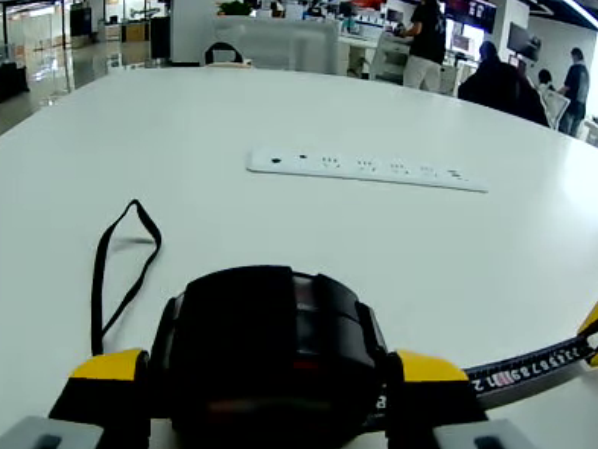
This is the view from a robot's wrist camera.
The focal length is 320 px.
What's the depth to the white power strip at (368, 169)?
354 millimeters
Now find how far the black tape measure at (262, 334) is from the white power strip at (368, 169).
304 millimeters
How far back from the lens is the spot at (254, 219)?
255 millimeters
